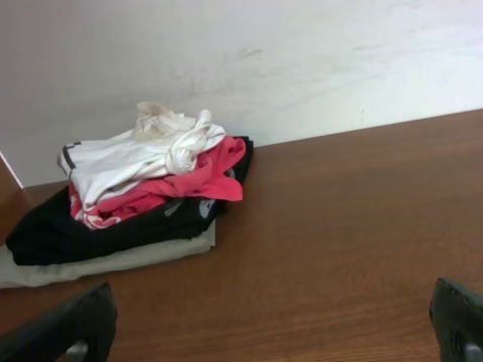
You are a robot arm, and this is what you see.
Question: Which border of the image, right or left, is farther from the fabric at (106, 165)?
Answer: Right

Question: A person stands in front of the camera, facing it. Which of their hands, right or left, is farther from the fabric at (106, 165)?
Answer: Left

